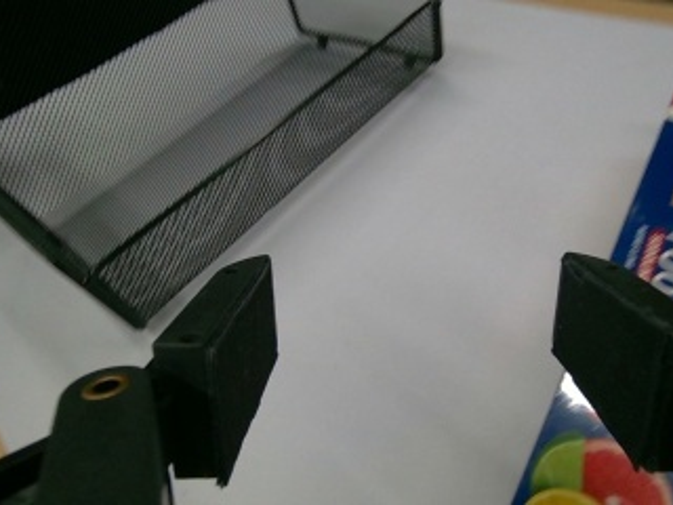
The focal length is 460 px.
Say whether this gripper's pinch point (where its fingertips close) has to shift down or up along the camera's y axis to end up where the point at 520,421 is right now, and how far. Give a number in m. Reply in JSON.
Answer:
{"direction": "down", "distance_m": 0.068}

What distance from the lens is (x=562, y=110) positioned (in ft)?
1.00

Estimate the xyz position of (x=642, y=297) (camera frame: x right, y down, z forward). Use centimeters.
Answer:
(5.0, 0.7, 7.1)

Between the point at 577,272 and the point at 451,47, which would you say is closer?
the point at 577,272

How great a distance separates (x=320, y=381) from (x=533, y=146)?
203mm

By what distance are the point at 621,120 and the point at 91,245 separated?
0.38 meters

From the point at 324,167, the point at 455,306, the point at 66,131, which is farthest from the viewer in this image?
the point at 66,131

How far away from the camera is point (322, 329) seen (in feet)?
0.81

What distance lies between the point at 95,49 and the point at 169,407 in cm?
59.8

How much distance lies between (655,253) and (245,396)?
166 millimetres

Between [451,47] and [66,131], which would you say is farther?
[66,131]

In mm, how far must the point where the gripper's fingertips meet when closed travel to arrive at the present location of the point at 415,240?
160

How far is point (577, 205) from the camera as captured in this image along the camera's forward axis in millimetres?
254

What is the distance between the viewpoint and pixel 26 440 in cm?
25.6

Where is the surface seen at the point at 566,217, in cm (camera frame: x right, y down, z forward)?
(13.2, -2.0, 25.1)

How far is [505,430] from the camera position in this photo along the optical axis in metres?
0.19

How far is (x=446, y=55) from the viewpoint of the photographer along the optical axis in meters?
0.38

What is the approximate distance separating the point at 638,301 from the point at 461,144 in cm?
25.7

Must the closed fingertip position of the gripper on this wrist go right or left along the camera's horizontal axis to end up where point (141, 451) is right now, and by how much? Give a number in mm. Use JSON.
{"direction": "left", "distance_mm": 40}

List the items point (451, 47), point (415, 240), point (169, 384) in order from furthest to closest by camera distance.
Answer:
1. point (451, 47)
2. point (415, 240)
3. point (169, 384)

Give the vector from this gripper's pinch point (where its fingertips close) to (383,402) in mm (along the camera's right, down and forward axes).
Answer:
(4, 65, 103)

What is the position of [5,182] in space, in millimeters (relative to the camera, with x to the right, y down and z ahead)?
(-295, -63, 435)

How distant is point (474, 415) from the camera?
0.20m

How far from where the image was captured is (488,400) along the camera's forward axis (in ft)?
0.66

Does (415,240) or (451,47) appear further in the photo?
(451,47)

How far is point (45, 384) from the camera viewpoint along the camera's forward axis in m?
0.28

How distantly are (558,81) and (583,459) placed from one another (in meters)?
0.29
